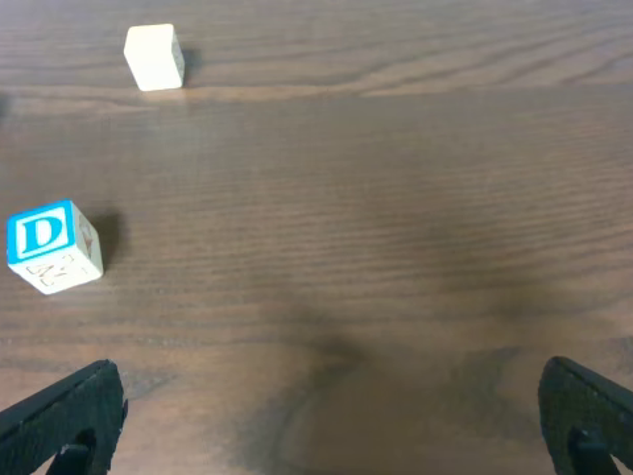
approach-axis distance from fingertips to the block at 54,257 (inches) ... 3.9
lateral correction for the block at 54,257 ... left
